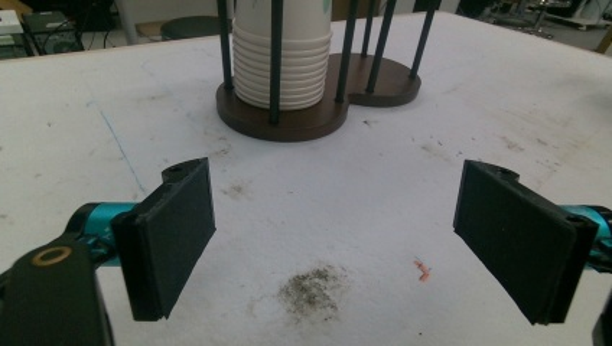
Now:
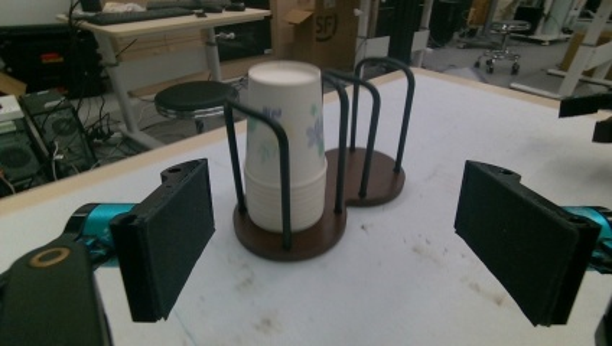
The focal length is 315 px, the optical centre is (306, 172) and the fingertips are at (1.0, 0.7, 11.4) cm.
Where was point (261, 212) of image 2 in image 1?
[247, 81]
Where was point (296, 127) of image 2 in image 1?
out of view
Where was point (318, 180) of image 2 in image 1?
[318, 46]
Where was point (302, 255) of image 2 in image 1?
[290, 134]
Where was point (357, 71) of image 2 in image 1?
out of view
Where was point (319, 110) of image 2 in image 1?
out of view
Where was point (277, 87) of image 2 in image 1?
out of view
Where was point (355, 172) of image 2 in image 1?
[364, 74]
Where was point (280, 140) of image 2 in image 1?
out of view
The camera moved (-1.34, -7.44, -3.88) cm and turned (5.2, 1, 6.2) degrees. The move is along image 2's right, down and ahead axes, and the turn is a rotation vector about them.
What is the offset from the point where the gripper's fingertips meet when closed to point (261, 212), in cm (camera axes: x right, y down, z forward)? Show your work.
In image 1: (247, 81)
Lens distortion: small
Corrected for the turn = (247, 81) rotated by (-5.2, -1, -6.2) degrees = (235, 118)
Shift in y = 118 - 212 = -94 px
Pixels from centre = 118 - 172 = -54 px
Depth = (focal length · move down - pixels from centre · move ahead) / shift = (315 · (-7.44) - (-54) · (-3.88)) / (-94) = (-2343.6 - 209.52) / (-94) = -2553.12 / (-94) = 27.2 cm
Right of the camera = (x - centre x) · depth / focal length = (261 - 306) · 27.2 / 315 = -3.9 cm
Down from the camera = (y - centre y) · depth / focal length = (212 - 172) · 27.2 / 315 = 3.5 cm
Offset = (right, down, depth) - fingertips = (-3.9, 3.5, 27.2) - (1.0, 0.7, 11.4) = (-4.9, 2.8, 15.8) cm
Would closing now pinch that exact spot? no
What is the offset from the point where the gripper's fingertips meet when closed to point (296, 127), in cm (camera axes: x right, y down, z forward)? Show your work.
In image 1: out of view, so can't triangulate
Depth ≈ 22.5 cm
Right of the camera = (x - centre x) · depth / focal length = (296 - 306) · 22.5 / 315 = -0.7 cm
Down from the camera = (y - centre y) · depth / focal length = (127 - 172) · 22.5 / 315 = -3.2 cm
Offset = (right, down, depth) - fingertips = (-0.7, -3.2, 22.5) - (1.0, 0.7, 11.4) = (-1.7, -3.9, 11.1) cm
Would closing now pinch that exact spot? no
